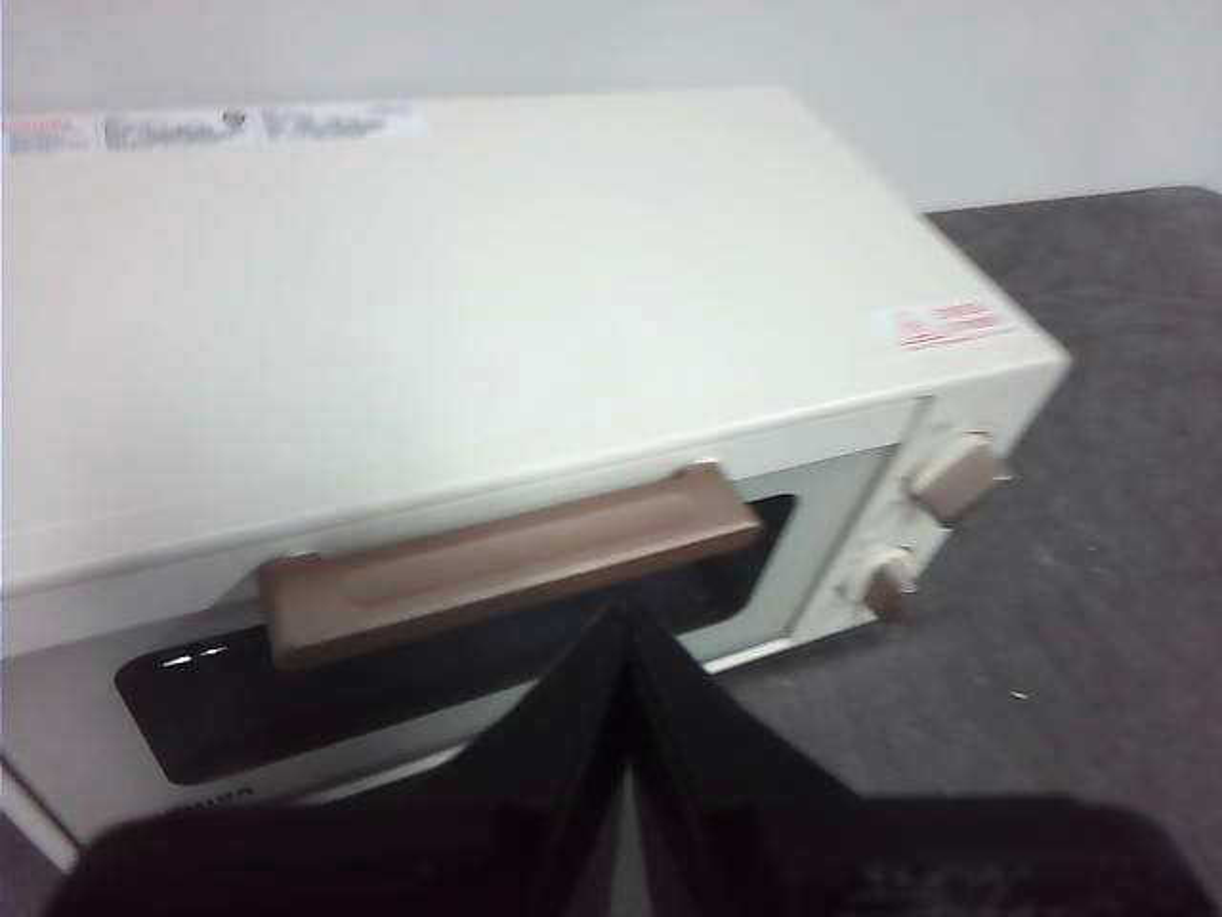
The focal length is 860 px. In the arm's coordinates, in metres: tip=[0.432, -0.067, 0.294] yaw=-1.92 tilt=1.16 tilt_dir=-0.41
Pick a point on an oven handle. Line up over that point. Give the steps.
Oven handle: at (506, 564)
Going straight down, the gripper lands at: (583, 856)
Gap right in the picture ≈ -0.022 m
Gap up in the picture ≈ 0.076 m
Picture right, in the arm's axes = (cos(yaw), sin(yaw)) = (cos(-1.92), sin(-1.92)) = (-0.342, -0.940)
Picture up, in the arm's axes = (-sin(yaw), cos(yaw)) = (0.940, -0.342)
Move = gap right · picture right + gap up · picture up = -0.022 · (-0.342, -0.940) + 0.076 · (0.940, -0.342) = (0.079, -0.005) m
Target = tip + move = (0.432, -0.067) + (0.079, -0.005) = (0.511, -0.072) m
Distance to move = √(0.079² + (-0.005)²) = 0.079 m
Lined up already (within 0.02 m)? 0.079 ≥ 0.02, so no
